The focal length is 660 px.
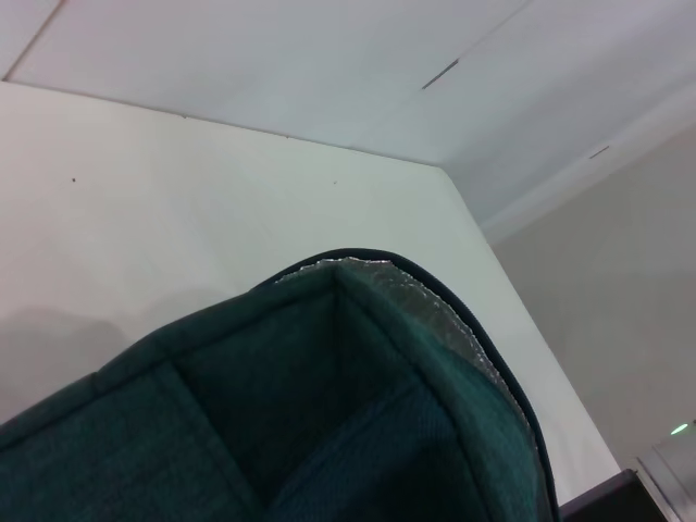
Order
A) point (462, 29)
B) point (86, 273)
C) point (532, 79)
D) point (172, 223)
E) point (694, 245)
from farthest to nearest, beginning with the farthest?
point (694, 245), point (532, 79), point (462, 29), point (172, 223), point (86, 273)

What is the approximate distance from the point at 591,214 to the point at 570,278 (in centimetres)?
14.3

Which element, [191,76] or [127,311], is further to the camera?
[191,76]

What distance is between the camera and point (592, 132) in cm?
103.8

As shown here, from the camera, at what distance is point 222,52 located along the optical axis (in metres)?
0.45

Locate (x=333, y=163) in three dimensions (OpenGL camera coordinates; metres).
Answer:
(-0.008, 0.101, -0.661)

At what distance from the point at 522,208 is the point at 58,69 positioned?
3.484 feet

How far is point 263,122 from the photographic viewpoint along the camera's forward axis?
0.57m

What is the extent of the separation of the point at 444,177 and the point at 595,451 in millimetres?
393

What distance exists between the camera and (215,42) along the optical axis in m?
0.44

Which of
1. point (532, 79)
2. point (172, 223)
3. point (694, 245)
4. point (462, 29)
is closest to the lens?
point (172, 223)

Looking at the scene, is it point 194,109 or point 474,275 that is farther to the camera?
point 474,275

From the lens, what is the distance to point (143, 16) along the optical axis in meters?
0.39

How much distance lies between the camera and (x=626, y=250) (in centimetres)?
138.0

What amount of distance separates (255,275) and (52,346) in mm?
171

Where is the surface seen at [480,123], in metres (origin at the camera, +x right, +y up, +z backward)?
(0.166, 0.169, -0.796)

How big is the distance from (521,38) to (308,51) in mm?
245

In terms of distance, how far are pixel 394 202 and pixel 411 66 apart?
177 mm

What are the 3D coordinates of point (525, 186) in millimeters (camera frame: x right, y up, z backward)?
(326, 137, -1175)

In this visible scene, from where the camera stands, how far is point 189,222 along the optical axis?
0.44 metres

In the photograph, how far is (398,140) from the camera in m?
0.74

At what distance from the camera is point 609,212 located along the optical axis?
54.88 inches

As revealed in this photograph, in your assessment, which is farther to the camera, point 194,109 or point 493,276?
point 493,276
